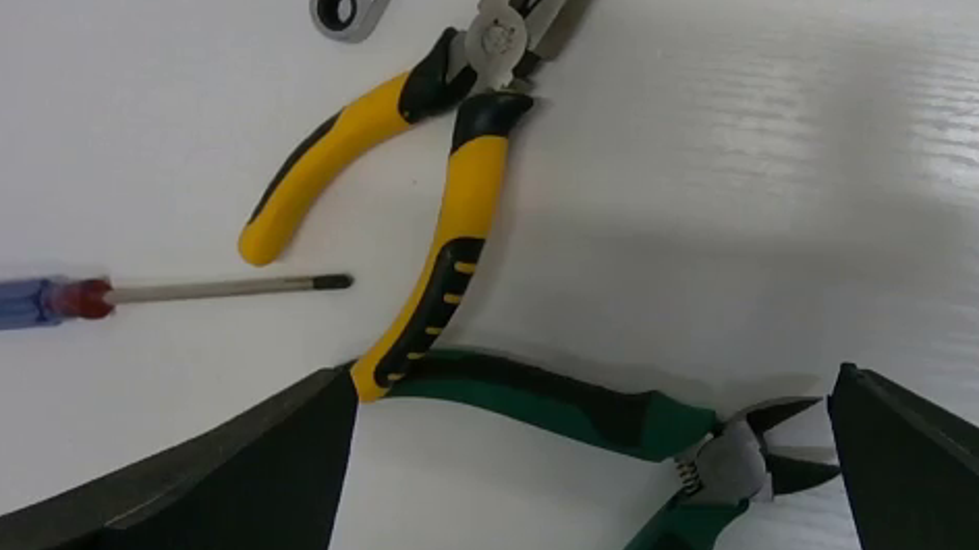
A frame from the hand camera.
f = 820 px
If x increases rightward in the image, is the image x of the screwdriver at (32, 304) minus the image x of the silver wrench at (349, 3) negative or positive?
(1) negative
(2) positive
1

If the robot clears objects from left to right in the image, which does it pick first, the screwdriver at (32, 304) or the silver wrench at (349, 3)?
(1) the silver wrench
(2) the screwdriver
2

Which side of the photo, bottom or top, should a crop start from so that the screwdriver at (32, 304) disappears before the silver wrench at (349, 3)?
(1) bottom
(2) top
1

